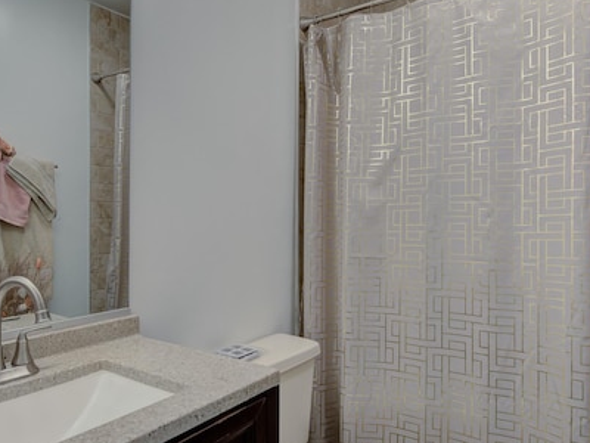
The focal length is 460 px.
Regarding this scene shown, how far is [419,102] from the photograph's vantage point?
1745 millimetres

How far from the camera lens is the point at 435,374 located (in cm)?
171

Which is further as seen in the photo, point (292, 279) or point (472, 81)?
point (292, 279)

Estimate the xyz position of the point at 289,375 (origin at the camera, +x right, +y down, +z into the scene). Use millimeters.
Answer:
(-21, 525, 1571)

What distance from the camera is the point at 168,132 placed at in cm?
140

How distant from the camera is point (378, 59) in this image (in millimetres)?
1822

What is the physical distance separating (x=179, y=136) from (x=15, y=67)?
0.49m

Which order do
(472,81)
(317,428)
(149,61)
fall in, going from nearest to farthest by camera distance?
(149,61) → (472,81) → (317,428)

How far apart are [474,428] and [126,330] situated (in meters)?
1.23

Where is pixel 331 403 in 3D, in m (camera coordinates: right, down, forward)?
(0.15, 0.78, 1.98)

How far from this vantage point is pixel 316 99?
1.92 m

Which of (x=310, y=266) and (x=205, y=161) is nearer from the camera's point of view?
(x=205, y=161)

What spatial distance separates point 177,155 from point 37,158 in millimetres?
421

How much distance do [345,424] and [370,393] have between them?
0.16 m

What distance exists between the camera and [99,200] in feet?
4.06

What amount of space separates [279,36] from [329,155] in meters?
0.54

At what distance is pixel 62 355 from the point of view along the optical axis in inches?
44.1

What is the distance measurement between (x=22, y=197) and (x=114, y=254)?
0.28 m

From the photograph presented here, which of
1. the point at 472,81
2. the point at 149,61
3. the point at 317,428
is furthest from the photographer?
the point at 317,428

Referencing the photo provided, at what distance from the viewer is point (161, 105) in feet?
4.51

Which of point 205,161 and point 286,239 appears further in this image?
point 286,239

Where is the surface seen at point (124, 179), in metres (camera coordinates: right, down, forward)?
(-0.48, -0.12, 1.28)

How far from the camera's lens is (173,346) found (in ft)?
3.98
